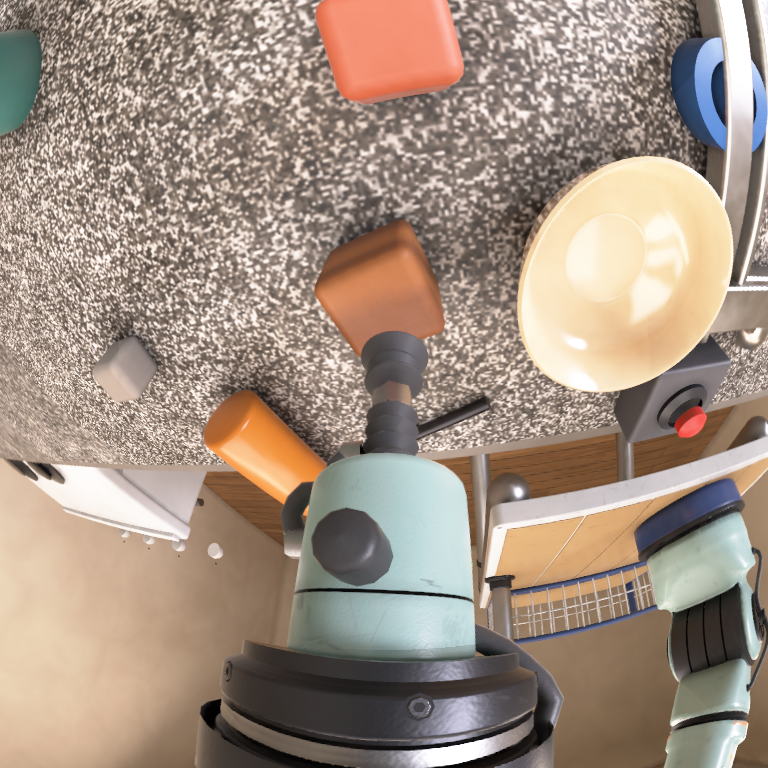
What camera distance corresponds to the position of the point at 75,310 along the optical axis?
219 mm

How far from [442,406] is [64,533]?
2.18 meters

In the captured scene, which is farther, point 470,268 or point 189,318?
point 189,318

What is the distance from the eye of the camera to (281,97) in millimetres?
125

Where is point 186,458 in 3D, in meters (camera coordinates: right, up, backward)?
(-0.257, -0.097, -0.382)

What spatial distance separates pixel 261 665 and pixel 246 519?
135.87 inches

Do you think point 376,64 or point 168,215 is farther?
point 168,215

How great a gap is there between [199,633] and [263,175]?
120.98 inches

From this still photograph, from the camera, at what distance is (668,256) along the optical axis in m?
0.15

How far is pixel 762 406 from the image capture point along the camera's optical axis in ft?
4.00

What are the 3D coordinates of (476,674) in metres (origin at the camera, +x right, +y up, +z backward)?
(0.014, -0.043, -0.036)

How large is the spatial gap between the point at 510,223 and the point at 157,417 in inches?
15.18

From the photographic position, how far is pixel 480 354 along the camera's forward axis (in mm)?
241

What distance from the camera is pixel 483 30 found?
94mm

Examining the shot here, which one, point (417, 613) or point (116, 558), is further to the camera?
point (116, 558)

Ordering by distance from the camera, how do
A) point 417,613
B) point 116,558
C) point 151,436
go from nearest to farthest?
1. point 417,613
2. point 151,436
3. point 116,558

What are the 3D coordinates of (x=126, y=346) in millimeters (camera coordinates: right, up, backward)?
(-216, 31, -226)

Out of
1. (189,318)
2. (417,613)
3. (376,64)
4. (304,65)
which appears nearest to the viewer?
(417,613)

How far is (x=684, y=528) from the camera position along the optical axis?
25.5cm

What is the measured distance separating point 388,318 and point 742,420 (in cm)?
287.8

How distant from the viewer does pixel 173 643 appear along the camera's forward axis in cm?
161.6

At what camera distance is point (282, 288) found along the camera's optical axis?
210 millimetres

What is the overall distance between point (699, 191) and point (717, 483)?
36.1 centimetres
